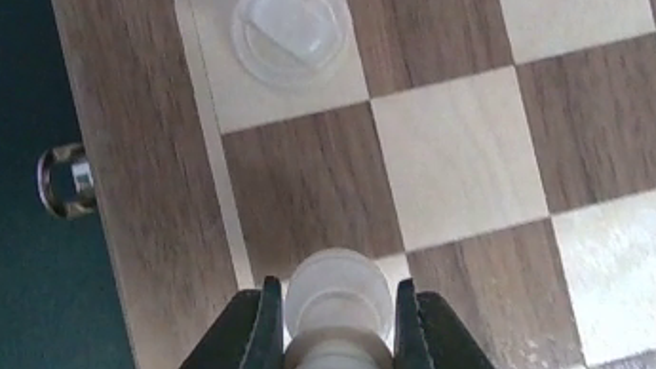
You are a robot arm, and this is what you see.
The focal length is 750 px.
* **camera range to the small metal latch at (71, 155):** 15 cm
